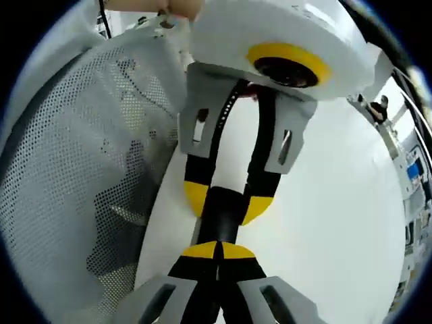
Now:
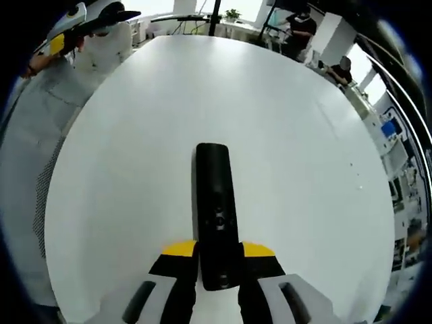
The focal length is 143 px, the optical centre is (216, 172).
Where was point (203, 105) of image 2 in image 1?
[325, 170]
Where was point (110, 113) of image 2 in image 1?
[245, 152]
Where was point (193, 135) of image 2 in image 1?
[325, 202]
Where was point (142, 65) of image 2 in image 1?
hidden
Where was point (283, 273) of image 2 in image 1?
on the gripper
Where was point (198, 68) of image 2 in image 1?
hidden
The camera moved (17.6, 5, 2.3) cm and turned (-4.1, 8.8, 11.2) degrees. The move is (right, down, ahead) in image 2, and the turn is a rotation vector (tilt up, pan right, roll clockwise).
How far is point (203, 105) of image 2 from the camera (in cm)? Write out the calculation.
In image 1: (325, 170)
Lens distortion: too large to triangulate
Estimated depth ~ 20.3 cm
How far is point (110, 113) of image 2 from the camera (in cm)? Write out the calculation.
In image 1: (245, 152)
Lens distortion: too large to triangulate
Estimated depth ~ 17.1 cm
